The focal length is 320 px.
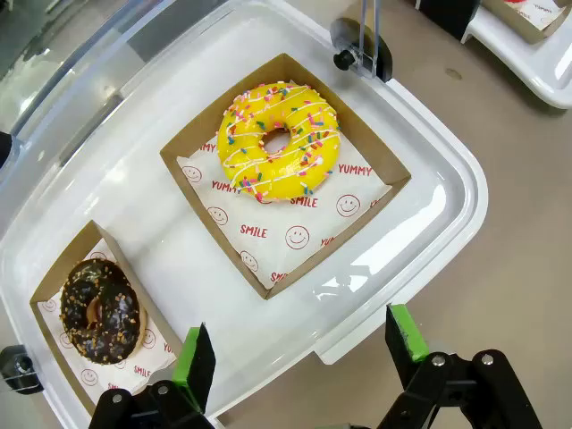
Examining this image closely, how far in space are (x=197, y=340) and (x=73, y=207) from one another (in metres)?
0.244

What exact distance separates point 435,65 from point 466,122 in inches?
2.42

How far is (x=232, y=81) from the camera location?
271 mm

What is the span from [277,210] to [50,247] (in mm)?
241

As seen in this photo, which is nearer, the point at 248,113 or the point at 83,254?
the point at 248,113

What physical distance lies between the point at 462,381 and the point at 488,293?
171mm

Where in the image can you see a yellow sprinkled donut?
[281,140]

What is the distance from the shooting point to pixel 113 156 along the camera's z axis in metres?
0.279

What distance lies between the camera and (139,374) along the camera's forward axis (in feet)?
0.783

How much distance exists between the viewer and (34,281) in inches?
10.70

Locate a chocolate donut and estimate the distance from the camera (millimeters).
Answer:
[100,311], 232 millimeters

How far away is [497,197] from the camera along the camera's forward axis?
0.226 m

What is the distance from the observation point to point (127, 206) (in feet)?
0.883

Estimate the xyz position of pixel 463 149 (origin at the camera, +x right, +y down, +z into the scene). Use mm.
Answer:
(133, -52, 212)

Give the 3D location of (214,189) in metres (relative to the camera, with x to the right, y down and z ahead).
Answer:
(-0.057, -0.024, 0.258)

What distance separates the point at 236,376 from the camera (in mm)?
229

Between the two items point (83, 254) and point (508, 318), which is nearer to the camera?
point (508, 318)

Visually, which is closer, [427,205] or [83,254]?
[427,205]

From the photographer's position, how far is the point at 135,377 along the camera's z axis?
0.238m
